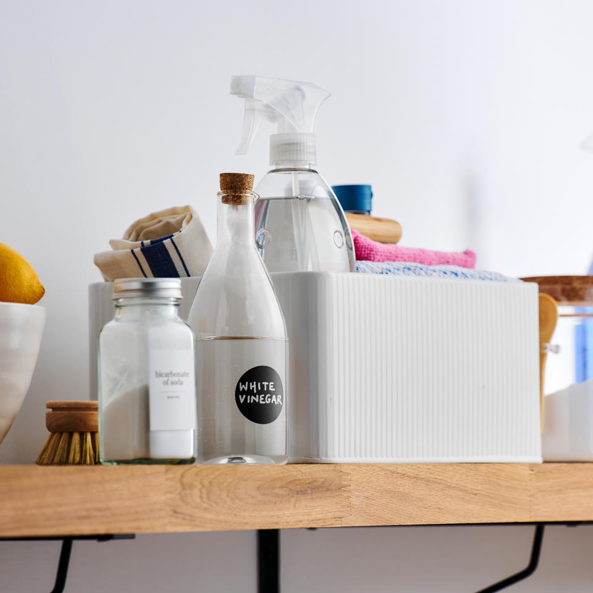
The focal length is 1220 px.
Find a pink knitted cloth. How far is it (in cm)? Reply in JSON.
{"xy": [408, 253], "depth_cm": 108.2}
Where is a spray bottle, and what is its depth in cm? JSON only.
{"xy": [293, 180], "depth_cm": 99.4}
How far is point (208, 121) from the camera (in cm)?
122.2
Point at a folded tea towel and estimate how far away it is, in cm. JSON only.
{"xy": [430, 272], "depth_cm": 101.8}
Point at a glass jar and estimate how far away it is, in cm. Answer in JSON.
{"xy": [146, 376], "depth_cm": 85.7}
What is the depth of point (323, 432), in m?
0.924
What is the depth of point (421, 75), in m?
1.368
